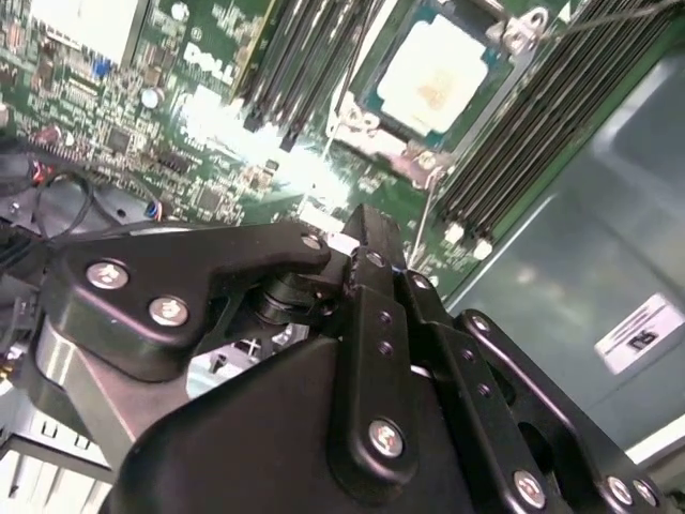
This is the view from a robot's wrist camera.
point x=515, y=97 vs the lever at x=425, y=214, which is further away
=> lever at x=425, y=214
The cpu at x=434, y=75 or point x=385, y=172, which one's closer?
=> cpu at x=434, y=75
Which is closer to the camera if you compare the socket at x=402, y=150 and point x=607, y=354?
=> point x=607, y=354
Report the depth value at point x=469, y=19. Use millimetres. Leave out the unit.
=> 198
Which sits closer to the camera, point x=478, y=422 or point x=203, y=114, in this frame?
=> point x=478, y=422
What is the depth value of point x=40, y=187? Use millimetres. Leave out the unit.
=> 236
